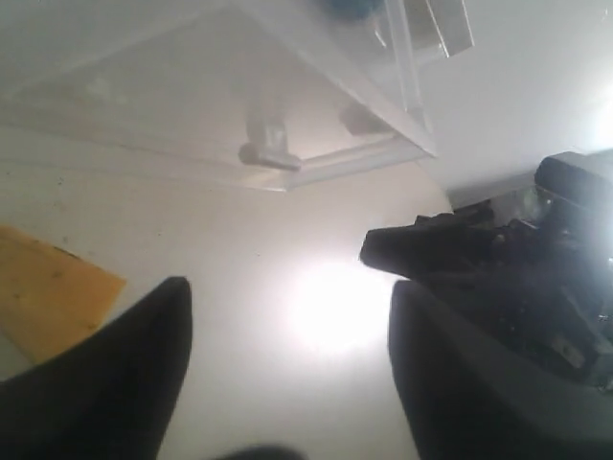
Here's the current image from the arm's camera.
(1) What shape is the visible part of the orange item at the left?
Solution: It looks flat with straight edges and an angular corner.
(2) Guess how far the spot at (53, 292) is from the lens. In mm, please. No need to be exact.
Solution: 213
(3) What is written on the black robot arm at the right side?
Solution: No writing is visible on it.
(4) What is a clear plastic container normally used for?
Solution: Holding or storing things.
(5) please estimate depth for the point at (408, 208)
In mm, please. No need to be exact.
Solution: 1209
